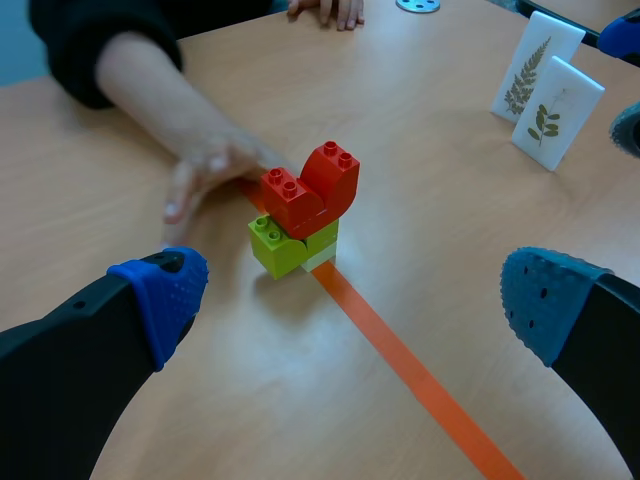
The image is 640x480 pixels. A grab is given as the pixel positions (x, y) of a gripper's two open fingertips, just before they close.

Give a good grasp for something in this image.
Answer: [[253, 201], [368, 197]]

